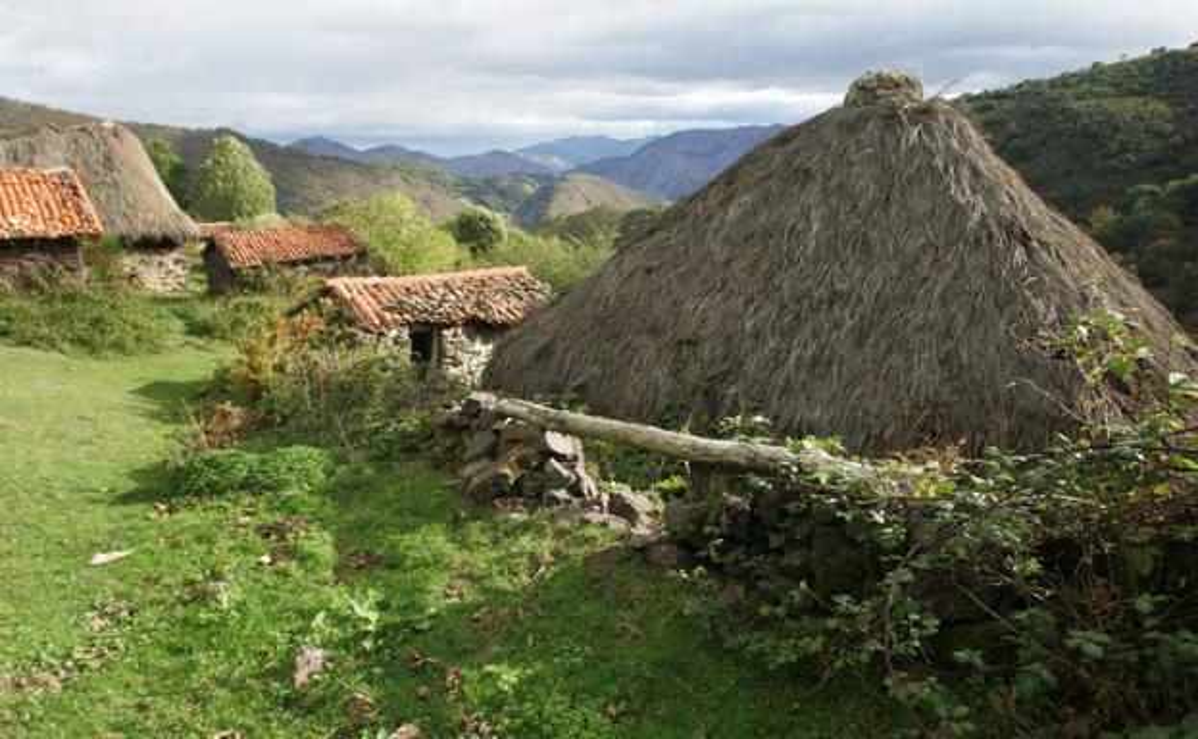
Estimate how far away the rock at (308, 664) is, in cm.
491.8
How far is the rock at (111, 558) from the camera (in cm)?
665.6
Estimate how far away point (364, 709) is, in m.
4.50
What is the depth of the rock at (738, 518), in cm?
529.3
